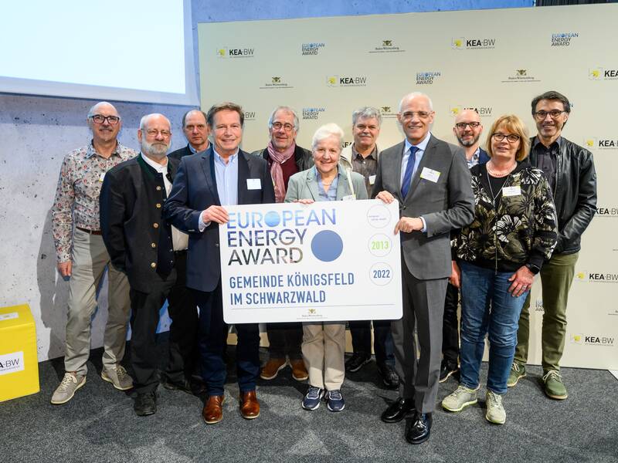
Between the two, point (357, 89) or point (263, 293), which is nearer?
point (263, 293)

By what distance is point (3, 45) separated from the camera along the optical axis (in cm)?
313

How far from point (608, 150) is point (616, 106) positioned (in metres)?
0.35

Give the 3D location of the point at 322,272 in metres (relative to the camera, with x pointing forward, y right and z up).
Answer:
(2.48, 0.08, -0.24)

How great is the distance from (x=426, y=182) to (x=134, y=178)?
1792 millimetres

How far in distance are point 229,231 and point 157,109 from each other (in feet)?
7.29

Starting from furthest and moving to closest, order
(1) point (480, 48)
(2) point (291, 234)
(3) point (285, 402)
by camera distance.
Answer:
(1) point (480, 48) → (3) point (285, 402) → (2) point (291, 234)

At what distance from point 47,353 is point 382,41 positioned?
13.0ft

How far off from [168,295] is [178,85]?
2.13 metres

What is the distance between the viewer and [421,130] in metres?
2.42

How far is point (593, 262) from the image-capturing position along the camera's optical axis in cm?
352

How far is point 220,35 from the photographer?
383cm

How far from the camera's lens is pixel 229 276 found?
2492mm

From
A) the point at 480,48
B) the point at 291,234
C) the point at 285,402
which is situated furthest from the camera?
the point at 480,48

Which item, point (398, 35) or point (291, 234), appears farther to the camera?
point (398, 35)

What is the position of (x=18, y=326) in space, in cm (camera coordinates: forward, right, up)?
(304, -206, -68)

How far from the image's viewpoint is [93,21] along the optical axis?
3482mm

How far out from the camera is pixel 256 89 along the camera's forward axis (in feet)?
12.7

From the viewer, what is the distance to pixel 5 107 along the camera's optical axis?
3336mm

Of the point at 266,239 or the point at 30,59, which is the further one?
the point at 30,59

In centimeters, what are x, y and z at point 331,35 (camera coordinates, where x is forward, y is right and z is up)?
(371, 19, 170)

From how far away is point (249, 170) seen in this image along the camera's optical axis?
2.59 meters

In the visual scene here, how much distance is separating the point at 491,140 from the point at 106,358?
3135 mm
